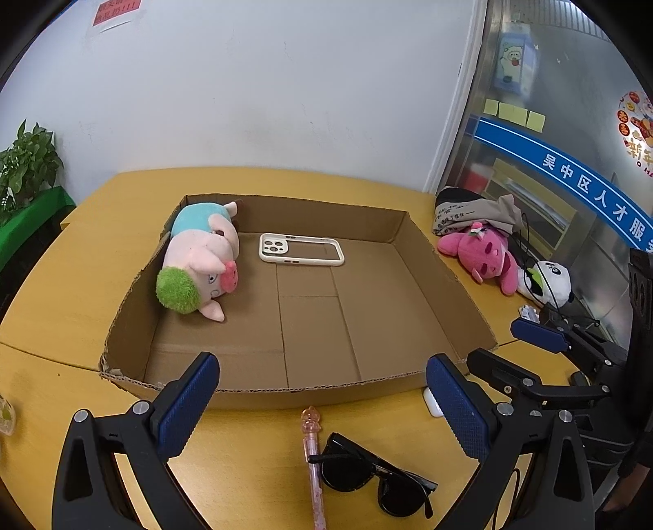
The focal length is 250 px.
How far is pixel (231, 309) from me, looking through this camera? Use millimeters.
320 millimeters.
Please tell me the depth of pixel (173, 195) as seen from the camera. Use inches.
22.1 inches.
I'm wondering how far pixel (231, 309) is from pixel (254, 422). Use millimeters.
155 millimeters.
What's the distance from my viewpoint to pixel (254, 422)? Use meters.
0.222 meters.
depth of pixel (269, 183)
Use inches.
27.9 inches.
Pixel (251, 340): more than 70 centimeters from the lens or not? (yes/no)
No.
